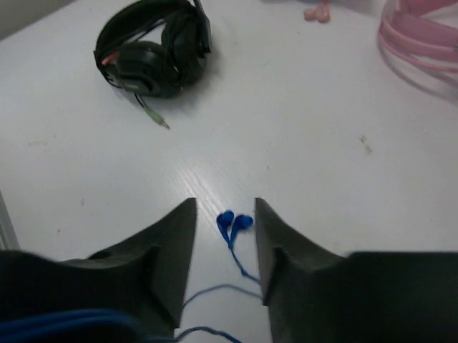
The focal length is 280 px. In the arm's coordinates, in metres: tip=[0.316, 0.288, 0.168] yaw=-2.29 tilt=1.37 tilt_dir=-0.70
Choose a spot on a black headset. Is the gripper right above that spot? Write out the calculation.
Black headset: at (147, 68)
Spot straight below the gripper: (248, 259)
Error right in the image ~ -0.109 m
Error up in the image ~ 0.205 m
Image right, in the arm's axes = (cos(yaw), sin(yaw)) = (cos(-2.29), sin(-2.29)) = (-0.659, -0.752)
Image up, in the arm's axes = (-sin(yaw), cos(yaw)) = (0.752, -0.659)
Move = error right * image right + error up * image up = -0.109 * (-0.659, -0.752) + 0.205 * (0.752, -0.659) = (0.226, -0.053) m
New position = tip + move = (0.316, 0.288) + (0.226, -0.053) = (0.542, 0.235) m
Length of the move = sqrt(0.226**2 + (-0.053)**2) = 0.232 m
Lined up (within 0.02 m)? 0.232 >= 0.02, so no
